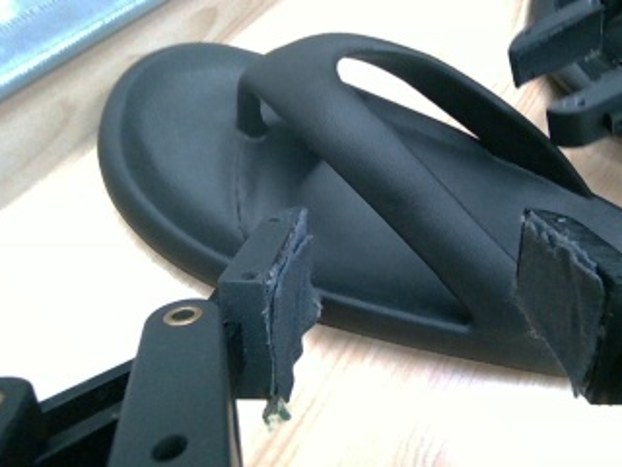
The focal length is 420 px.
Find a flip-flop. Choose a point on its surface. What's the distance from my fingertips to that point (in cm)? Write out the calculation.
Where the fingertips would meet: pixel (410, 241), depth ~ 11.2 cm
Flip-flop: pixel (240, 135), depth ~ 18.3 cm
Forward = object depth - fingertip depth = 18.3 - 11.2 = 7.1 cm
Right of the fingertips ~ -6.8 cm
Down from the fingertips ~ -4.5 cm
Straight-line distance = sqrt(forward**2 + right**2 + down**2) = sqrt(7.1**2 + (-6.8)**2 + (-4.5)**2) = 10.8 cm
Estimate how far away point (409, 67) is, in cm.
18.0
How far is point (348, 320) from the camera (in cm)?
16.7
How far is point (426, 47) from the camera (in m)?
0.263
